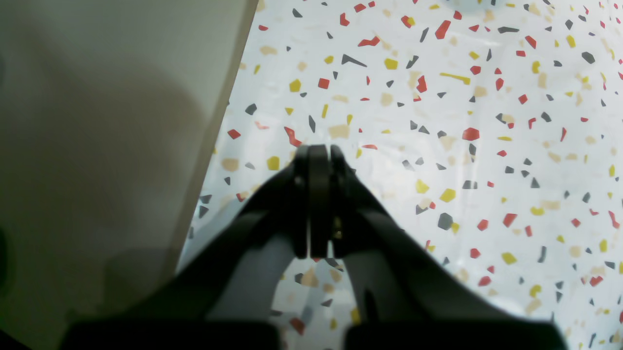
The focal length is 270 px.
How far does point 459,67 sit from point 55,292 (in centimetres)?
39.5

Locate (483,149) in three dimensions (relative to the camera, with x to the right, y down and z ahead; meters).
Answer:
(0.151, -0.025, 0.237)

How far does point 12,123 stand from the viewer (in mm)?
218

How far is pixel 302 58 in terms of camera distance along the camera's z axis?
0.787 ft

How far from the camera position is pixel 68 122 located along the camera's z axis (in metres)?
0.22

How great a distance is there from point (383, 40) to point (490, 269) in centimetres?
22.6

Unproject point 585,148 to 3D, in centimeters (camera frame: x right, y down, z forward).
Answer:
(24.9, -2.7, 24.1)

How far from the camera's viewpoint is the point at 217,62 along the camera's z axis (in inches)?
9.16

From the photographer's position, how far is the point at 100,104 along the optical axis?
224 millimetres

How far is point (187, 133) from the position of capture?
225 millimetres

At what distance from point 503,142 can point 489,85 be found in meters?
0.05

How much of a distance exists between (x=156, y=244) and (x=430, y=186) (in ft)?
0.77

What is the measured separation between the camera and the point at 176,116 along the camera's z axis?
22.6 cm

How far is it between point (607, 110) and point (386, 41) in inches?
8.74

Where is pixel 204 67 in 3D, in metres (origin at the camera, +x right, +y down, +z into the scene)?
(-0.099, -0.097, 0.232)

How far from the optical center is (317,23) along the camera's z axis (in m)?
0.24

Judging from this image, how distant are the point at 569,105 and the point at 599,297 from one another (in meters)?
0.17

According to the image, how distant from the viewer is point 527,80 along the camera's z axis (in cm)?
24.6
